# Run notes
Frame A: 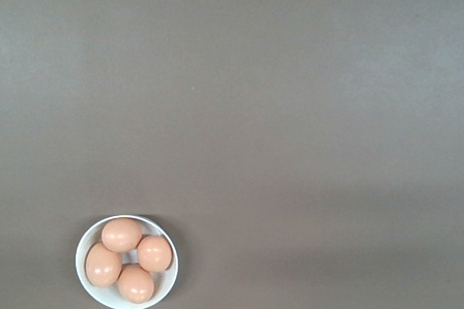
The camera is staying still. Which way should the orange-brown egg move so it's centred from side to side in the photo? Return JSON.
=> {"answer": "right"}
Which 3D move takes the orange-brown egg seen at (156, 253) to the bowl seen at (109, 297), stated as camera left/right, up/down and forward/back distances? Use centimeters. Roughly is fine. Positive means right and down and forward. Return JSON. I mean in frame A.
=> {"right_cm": -6, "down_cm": 6, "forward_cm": 2}
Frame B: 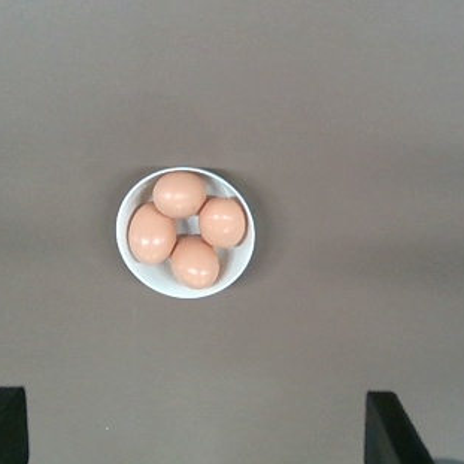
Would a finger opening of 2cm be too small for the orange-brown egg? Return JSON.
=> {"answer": true}
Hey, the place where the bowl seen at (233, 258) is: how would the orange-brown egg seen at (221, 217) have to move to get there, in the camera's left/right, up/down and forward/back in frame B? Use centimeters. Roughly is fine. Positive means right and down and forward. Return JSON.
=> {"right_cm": 1, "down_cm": 4, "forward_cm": 3}
